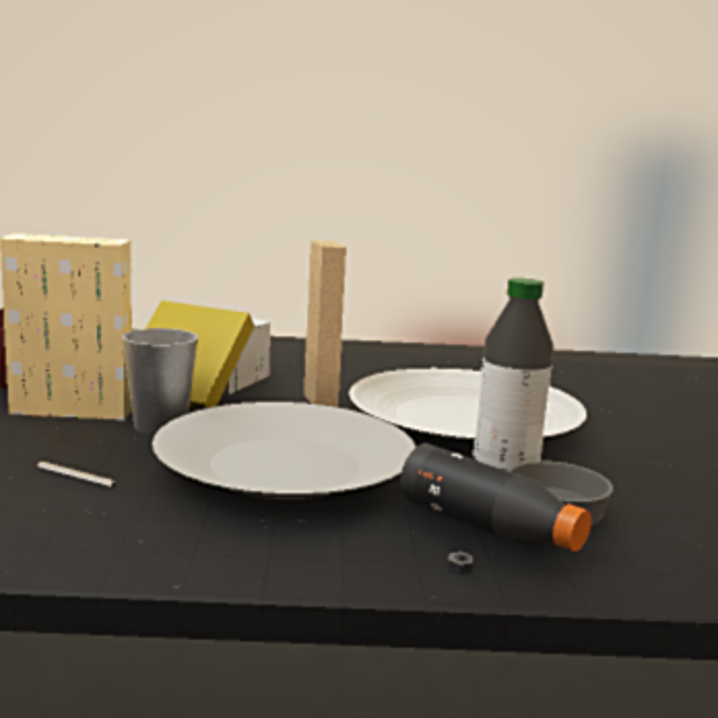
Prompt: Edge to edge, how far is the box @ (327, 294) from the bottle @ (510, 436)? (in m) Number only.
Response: 0.196

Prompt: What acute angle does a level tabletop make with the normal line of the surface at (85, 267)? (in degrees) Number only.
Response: 0

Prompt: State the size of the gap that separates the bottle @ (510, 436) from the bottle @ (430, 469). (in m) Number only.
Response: 0.055

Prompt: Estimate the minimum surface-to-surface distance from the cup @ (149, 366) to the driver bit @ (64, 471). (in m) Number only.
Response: 0.114

